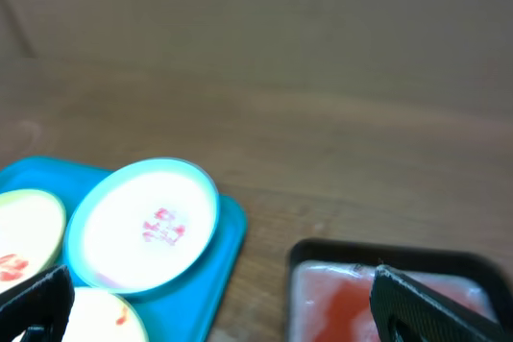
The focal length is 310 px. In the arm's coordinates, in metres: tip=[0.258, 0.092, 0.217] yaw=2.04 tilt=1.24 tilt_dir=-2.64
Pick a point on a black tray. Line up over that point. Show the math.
Black tray: at (463, 264)
Where the gripper would land: below the image
Error right in the image ≈ 0.206 m
Error up in the image ≈ 0.101 m
Image right, in the arm's axes = (cos(yaw), sin(yaw)) = (cos(2.04), sin(2.04)) = (-0.452, 0.892)
Image up, in the arm's axes = (-sin(yaw), cos(yaw)) = (-0.892, -0.452)
Move = error right × image right + error up × image up = 0.206 × (-0.452, 0.892) + 0.101 × (-0.892, -0.452) = (-0.183, 0.138) m
Goal = tip + move = (0.258, 0.092) + (-0.183, 0.138) = (0.075, 0.230) m
Distance to move = √((-0.183)² + 0.138²) = 0.229 m
Lined up before the move (within 0.02 m)? 0.229 ≥ 0.02, so no
